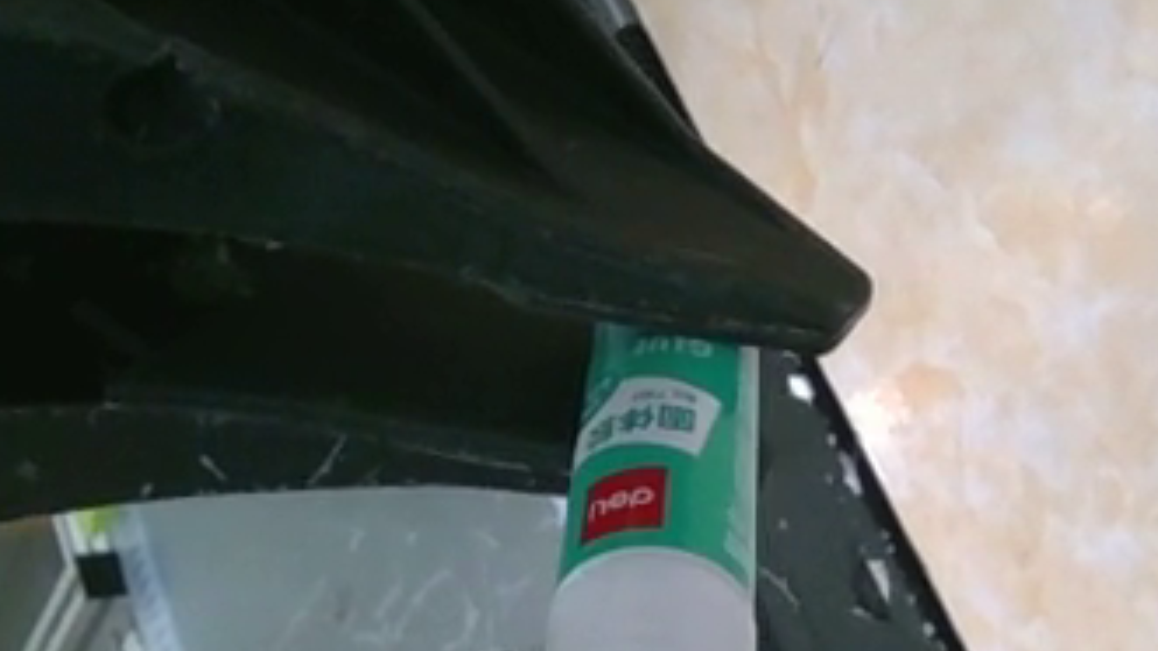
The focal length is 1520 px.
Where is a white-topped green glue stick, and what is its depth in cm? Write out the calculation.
Location: (648, 635)
Opposite edges: (557, 590), (752, 610)
Size in the image = sqrt((752 - 557)**2 + (610 - 590)**2) = 196 px
Real size ~ 1.8 cm
Distance = focal length * real size / size in the image = 1520 * 1.8 / 196 = 14.0 cm
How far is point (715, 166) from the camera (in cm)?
17.2
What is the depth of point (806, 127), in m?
0.450
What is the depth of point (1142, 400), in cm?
37.3
